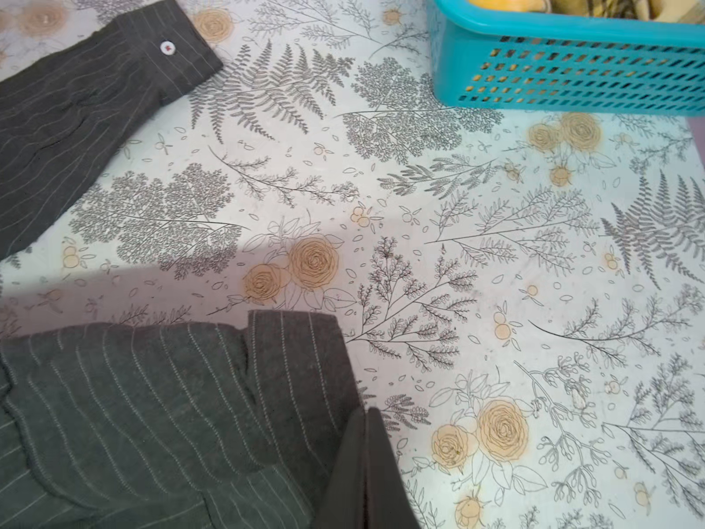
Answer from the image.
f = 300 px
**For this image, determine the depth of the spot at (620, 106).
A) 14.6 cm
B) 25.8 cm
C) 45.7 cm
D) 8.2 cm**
B)

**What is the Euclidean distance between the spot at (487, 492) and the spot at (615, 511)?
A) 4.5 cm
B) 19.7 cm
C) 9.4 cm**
C)

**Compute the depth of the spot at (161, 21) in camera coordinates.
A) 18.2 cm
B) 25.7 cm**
B)

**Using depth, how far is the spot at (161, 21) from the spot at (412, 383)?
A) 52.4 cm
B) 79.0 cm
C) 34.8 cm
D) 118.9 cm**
C)

